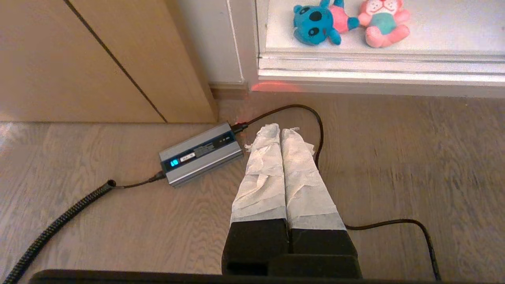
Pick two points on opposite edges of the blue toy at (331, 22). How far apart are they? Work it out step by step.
True size: about 19.9 cm
Edges: (293, 23), (358, 22)
Apparent size = sqrt((358 - 293)^2 + (23 - 22)^2) = 65 px
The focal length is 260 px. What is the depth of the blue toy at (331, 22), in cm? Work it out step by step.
Depth = focal length * true size / apparent size = 260 * 19.9 / 65 = 79.6 cm
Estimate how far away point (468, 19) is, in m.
0.825
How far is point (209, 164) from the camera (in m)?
0.736
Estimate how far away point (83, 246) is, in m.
0.728
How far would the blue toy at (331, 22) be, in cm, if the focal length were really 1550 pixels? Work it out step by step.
Depth = focal length * true size / apparent size = 1550 * 19.9 / 65 = 474.5 cm
